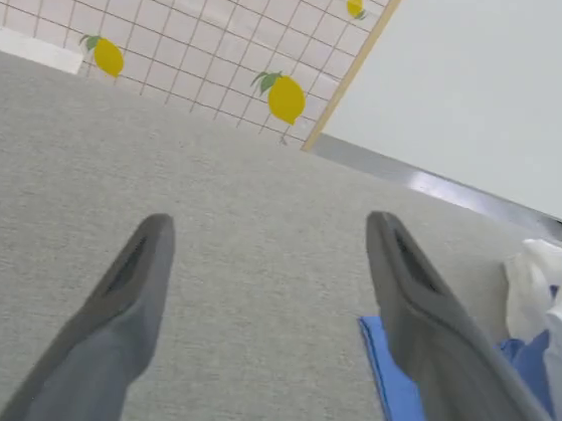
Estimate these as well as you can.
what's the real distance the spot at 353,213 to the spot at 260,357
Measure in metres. 0.182 metres
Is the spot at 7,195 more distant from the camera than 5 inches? yep
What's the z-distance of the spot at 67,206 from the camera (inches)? 10.0 inches
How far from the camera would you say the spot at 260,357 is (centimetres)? 24.3 centimetres
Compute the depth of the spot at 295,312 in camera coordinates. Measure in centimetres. 27.7 centimetres
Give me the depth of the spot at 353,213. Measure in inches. 15.6 inches
